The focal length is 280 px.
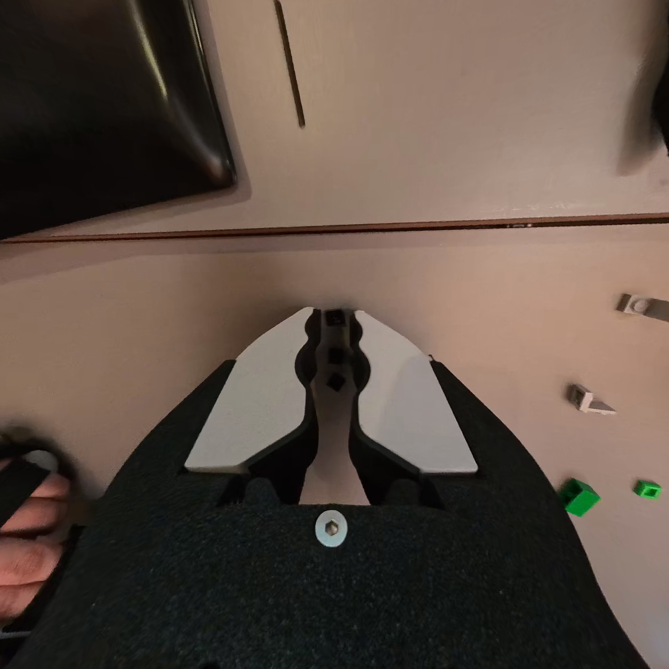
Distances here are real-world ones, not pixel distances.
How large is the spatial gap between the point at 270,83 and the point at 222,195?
1.76 inches

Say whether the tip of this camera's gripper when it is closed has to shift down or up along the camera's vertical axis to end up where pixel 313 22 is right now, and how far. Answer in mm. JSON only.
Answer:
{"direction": "up", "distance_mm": 99}

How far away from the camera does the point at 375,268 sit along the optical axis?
137mm

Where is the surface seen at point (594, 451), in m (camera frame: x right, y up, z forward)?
(0.136, -0.061, 0.147)

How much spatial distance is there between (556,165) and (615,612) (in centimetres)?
26.5

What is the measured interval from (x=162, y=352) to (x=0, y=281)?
11.1cm

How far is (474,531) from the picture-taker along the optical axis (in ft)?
0.162

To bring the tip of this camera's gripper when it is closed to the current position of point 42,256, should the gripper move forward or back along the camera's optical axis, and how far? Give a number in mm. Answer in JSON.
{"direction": "forward", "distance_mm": 21}

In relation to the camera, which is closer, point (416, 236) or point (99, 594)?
point (99, 594)

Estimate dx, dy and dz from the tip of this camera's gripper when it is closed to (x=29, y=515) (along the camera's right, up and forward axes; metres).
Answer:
(-0.192, -0.124, 0.033)

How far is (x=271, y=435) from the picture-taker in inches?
2.74

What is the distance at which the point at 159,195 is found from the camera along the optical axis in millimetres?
116

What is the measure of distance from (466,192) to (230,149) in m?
0.092

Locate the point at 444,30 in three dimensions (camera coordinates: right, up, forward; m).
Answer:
(0.037, 0.101, 0.093)

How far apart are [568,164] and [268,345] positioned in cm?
12.4

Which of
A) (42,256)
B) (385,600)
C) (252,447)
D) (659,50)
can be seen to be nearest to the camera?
(385,600)

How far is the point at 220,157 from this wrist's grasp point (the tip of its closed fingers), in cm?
8.1

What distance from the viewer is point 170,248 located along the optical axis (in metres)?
0.151

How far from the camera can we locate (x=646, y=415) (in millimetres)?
138

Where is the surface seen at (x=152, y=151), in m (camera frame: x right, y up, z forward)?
(-0.070, 0.071, 0.108)

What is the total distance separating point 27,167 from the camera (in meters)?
0.117

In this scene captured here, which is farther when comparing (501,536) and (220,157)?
(220,157)

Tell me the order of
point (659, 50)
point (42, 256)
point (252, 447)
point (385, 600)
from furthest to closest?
1. point (42, 256)
2. point (659, 50)
3. point (252, 447)
4. point (385, 600)

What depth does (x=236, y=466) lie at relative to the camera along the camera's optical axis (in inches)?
2.47

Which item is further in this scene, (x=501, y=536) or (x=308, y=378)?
(x=308, y=378)

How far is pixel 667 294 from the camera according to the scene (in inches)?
4.76

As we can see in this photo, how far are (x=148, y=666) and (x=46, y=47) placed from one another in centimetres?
18.0
